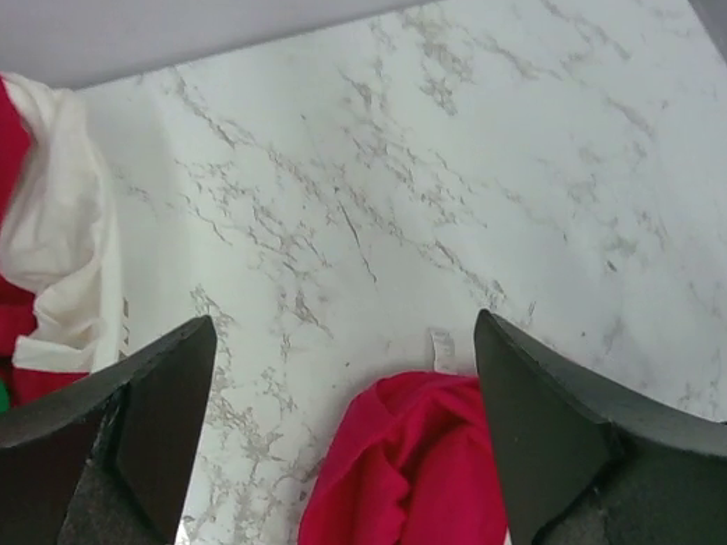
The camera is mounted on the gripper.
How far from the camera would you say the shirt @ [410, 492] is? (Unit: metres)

Approx. 0.438 metres.

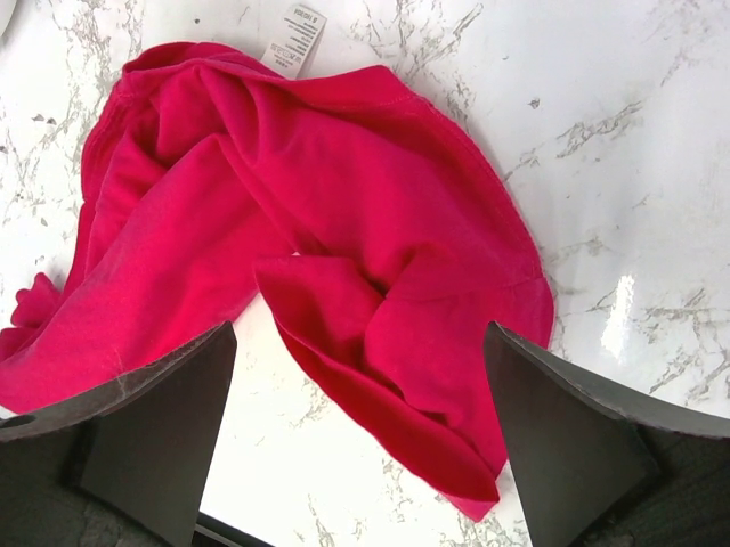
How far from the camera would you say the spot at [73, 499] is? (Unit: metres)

Approx. 0.068 metres.

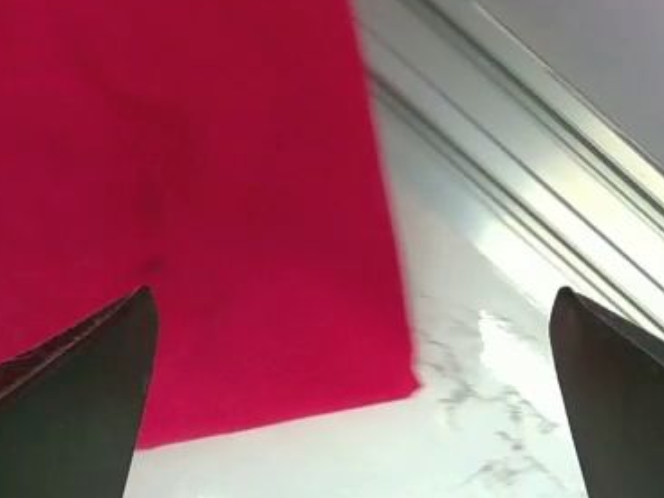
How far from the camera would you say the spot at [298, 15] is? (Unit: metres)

Approx. 0.214 metres.

